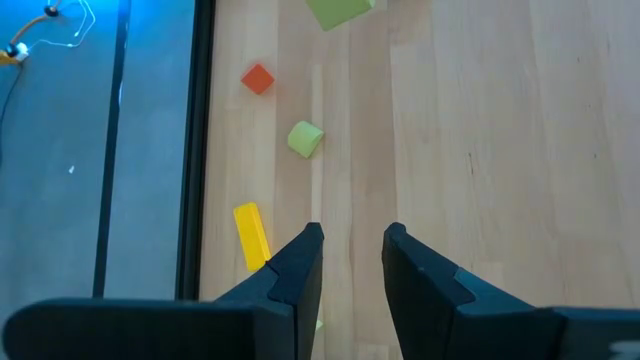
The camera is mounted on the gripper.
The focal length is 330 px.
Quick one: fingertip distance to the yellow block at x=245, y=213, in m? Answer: Close to 0.288 metres.
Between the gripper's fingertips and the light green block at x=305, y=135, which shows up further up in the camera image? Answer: The light green block at x=305, y=135 is further up in the camera image.
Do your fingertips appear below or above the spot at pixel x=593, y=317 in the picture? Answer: In the picture, the fingertips are above the spot at pixel x=593, y=317.
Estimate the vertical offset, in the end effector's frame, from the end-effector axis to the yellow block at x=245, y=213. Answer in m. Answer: The gripper should go 0.107 metres down.
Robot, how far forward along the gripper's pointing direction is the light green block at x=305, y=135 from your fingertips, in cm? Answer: Approx. 27.0 centimetres.
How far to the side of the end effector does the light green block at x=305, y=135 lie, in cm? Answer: Close to 3.1 centimetres to the left.
